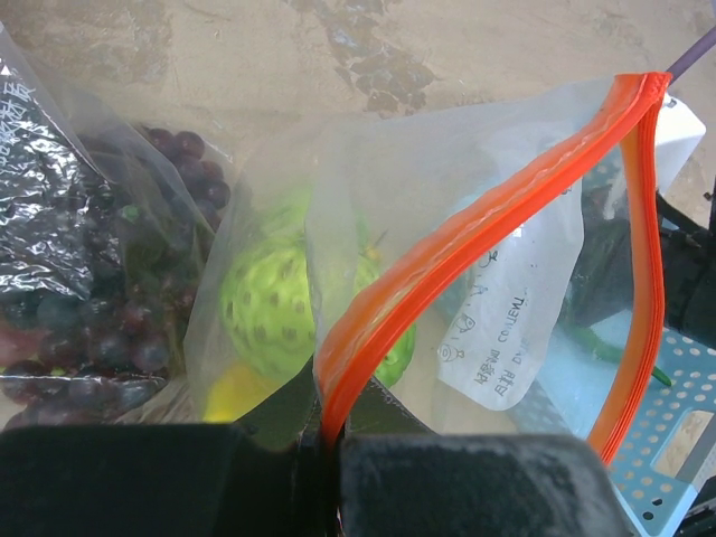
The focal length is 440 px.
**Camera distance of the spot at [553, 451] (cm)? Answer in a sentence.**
The depth of the spot at [553, 451] is 3.4 cm.

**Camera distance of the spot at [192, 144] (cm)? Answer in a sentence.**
The depth of the spot at [192, 144] is 27.7 cm.

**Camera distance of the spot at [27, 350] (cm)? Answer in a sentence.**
The depth of the spot at [27, 350] is 17.4 cm.

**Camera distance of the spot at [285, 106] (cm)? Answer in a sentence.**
The depth of the spot at [285, 106] is 34.6 cm.

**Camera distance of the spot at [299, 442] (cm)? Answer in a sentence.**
The depth of the spot at [299, 442] is 6.7 cm.

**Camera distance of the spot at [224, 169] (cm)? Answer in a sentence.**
The depth of the spot at [224, 169] is 32.1 cm.

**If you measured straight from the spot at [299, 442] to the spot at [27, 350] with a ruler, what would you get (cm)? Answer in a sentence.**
The Euclidean distance from the spot at [299, 442] to the spot at [27, 350] measures 16.6 cm.

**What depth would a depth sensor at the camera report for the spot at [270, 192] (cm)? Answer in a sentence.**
Measured from the camera, the spot at [270, 192] is 32.2 cm away.

